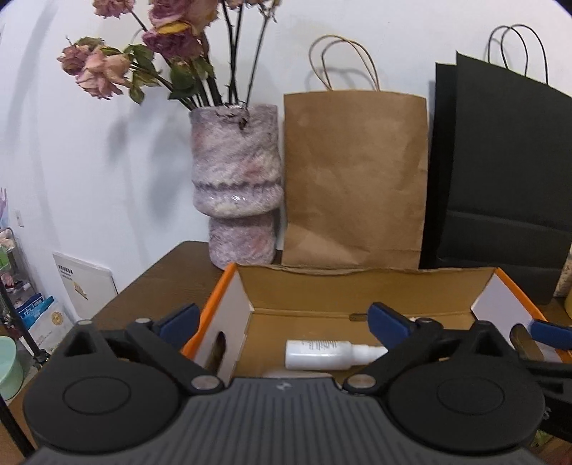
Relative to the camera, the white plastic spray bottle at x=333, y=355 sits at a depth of 219 mm.
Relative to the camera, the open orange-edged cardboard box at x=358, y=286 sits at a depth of 283 mm.
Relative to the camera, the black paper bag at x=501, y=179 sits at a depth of 243 mm.
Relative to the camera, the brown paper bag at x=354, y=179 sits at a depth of 341 mm.
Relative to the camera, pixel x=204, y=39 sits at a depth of 220 mm.
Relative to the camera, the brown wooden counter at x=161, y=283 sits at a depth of 370 mm.
